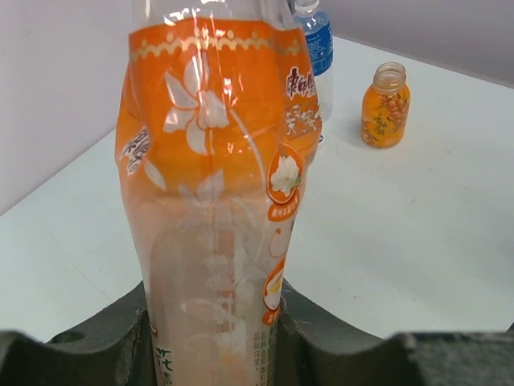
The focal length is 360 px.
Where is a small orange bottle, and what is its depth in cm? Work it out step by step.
Location: (387, 99)
Endpoints: (379, 148), (393, 62)
Size in the image = √((393 − 379)² + (148 − 62)²) = 87 px
Actual size ≈ 11.9 cm
Depth = focal length × actual size / size in the image = 360 × 11.9 / 87 = 49.2 cm
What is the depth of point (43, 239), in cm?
61.8
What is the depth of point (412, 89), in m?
0.60
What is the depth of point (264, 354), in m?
0.10
